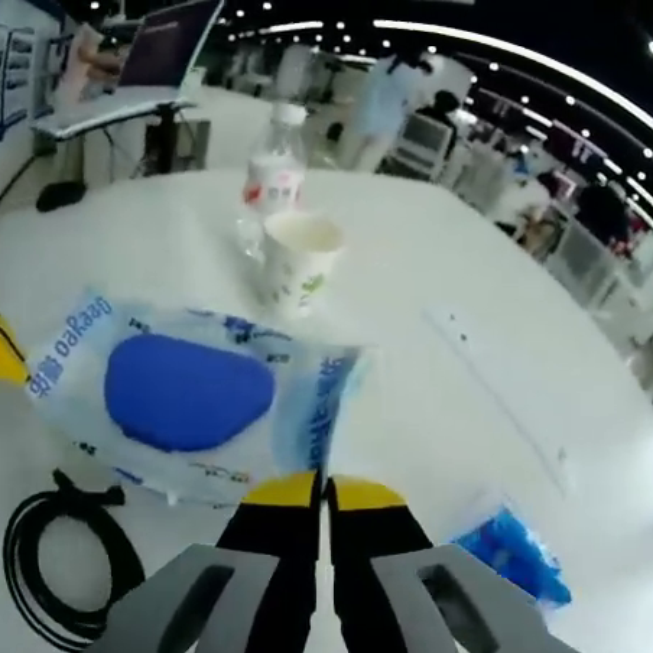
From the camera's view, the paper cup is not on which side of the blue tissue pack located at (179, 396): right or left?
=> left
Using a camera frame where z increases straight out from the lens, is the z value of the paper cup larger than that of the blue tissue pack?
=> yes
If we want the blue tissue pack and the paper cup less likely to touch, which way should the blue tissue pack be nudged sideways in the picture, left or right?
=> left
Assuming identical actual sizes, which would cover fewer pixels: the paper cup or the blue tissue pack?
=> the paper cup
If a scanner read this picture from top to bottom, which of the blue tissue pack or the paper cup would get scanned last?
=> the blue tissue pack
